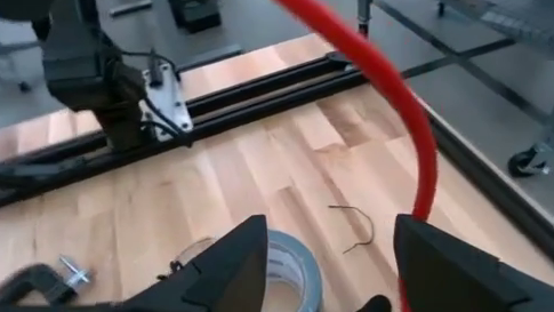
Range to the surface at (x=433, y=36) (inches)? 83.8 inches
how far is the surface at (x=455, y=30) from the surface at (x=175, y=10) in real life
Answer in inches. 67.7 inches
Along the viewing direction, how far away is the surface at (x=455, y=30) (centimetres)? 213.6 centimetres
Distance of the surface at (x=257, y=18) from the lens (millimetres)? 2502 millimetres
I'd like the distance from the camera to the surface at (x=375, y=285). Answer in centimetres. 35.4 centimetres
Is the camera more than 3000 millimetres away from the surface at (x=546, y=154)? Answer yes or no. No
